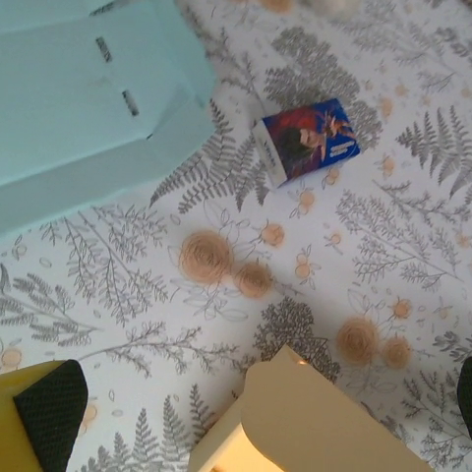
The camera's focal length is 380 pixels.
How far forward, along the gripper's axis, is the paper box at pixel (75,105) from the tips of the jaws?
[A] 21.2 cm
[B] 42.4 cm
[A] 21.2 cm
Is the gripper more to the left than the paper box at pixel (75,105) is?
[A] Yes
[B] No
[B] No
